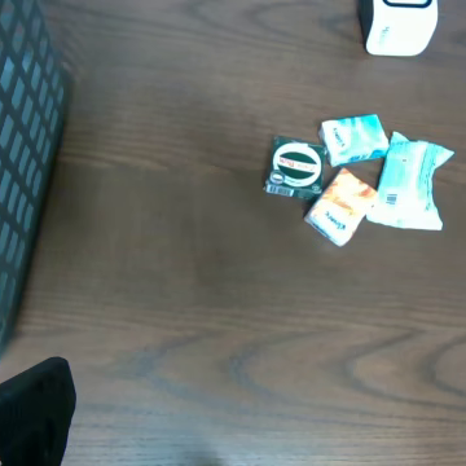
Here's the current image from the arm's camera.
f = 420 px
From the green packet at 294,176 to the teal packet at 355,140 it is 9 centimetres.
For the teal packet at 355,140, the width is 7 centimetres.
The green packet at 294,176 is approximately 6 centimetres in width.
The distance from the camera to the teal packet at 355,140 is 49 centimetres.
